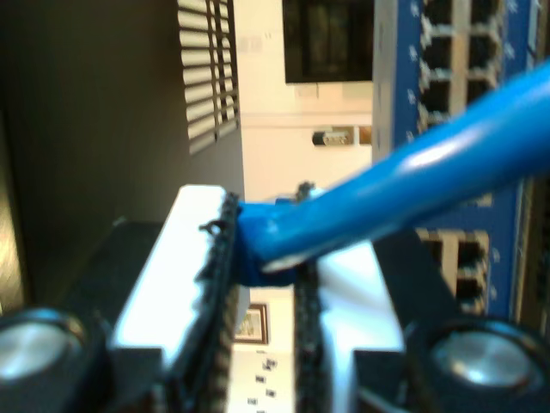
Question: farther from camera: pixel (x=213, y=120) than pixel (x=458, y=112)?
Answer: Yes.

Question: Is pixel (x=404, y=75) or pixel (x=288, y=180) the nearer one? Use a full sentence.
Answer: The nearer to the camera, of pixel (x=404, y=75) and pixel (x=288, y=180), is pixel (x=404, y=75).

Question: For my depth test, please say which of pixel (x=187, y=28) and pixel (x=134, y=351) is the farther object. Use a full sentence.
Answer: For pixel (x=187, y=28) versus pixel (x=134, y=351), the deeper object is pixel (x=187, y=28).

